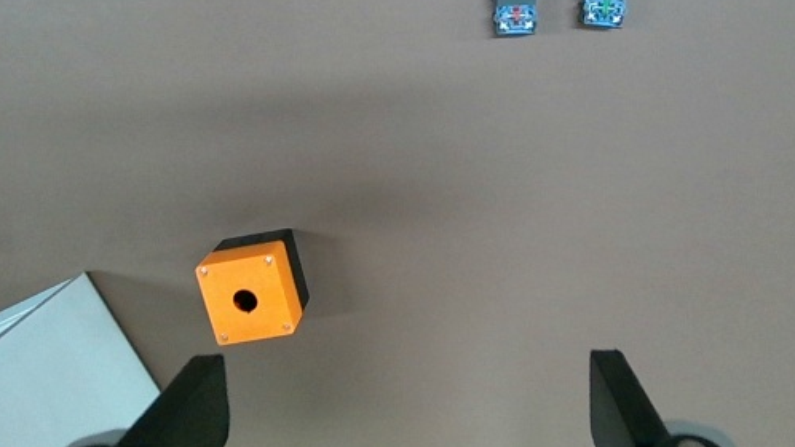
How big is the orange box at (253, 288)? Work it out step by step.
Real size ≈ 9.5 cm
Edge pixels: (239, 237), (267, 337)
Size in pixels = √((267 - 239)² + (337 - 237)²) = 104 px
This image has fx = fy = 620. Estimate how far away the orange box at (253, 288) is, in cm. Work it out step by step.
Depth = focal length × real size / size in pixels = 620 × 9.5 / 104 = 56.6 cm
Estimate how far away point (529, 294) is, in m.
0.605
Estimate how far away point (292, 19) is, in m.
0.547
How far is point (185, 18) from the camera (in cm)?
54.8
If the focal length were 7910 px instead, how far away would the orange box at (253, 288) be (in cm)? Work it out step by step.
Depth = focal length × real size / size in pixels = 7910 × 9.5 / 104 = 722.5 cm
